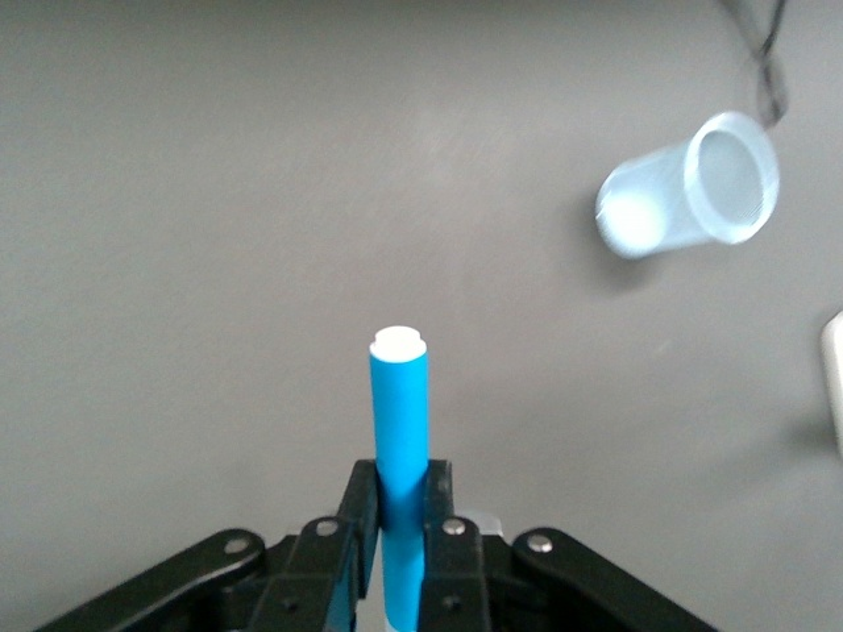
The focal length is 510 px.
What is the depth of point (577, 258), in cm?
43.6
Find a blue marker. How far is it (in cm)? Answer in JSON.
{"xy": [398, 410], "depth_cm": 13.3}
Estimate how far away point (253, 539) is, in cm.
11.4
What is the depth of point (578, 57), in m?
0.44
